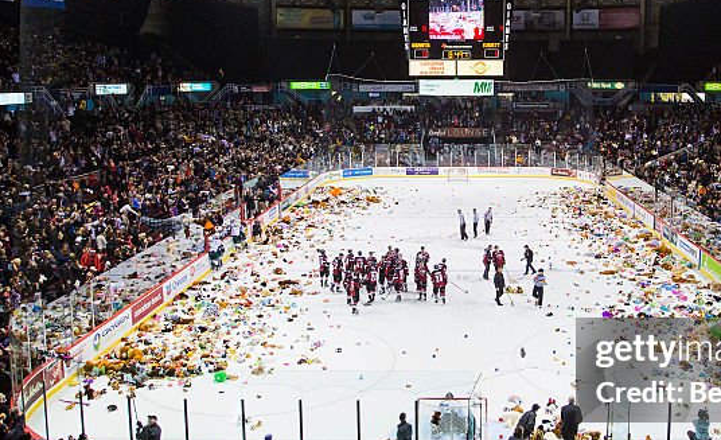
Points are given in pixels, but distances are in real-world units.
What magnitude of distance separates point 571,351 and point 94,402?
350 inches

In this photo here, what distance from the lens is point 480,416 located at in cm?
1211

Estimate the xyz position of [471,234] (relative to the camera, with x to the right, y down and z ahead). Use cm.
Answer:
(381, 51, 2928)

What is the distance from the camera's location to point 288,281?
2307 centimetres

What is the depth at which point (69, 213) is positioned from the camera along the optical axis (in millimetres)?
22361

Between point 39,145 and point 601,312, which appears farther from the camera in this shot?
point 601,312

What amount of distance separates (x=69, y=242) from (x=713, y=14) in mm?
40741

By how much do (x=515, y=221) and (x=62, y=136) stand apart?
1613cm

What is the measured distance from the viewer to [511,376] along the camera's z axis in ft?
51.6

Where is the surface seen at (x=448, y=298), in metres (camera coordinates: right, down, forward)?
(2.25, 1.98, 21.75)

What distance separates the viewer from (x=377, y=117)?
56.9 m

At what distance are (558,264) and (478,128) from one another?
28430 millimetres

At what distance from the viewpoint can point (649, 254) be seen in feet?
81.8

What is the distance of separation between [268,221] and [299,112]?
2333cm

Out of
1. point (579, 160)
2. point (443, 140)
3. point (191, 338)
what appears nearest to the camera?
point (191, 338)

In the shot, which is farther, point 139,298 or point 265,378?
point 139,298

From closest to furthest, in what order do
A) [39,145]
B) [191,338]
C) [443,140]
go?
[39,145] → [191,338] → [443,140]

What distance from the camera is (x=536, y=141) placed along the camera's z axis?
50797 mm

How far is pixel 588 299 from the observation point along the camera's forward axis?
20.7 meters

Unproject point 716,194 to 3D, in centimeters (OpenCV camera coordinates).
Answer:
(1169, -84, 2744)

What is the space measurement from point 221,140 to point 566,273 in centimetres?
2413

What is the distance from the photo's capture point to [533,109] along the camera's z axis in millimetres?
57251
